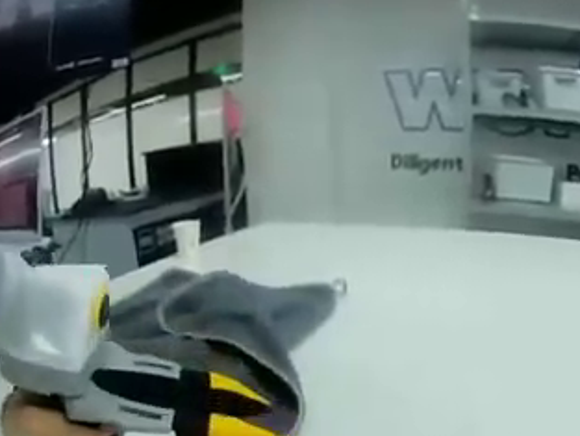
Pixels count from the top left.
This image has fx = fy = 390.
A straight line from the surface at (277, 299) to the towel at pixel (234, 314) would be thirteen centimetres long.
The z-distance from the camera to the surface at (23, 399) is eighteen centimetres.
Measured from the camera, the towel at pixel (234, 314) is forty-six centimetres away.
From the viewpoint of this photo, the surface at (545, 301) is fifty-two centimetres away.
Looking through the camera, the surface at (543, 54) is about two hundred nineteen centimetres away.
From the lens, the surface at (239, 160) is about three hundred eight centimetres away.
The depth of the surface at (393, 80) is two hundred seventy-four centimetres.
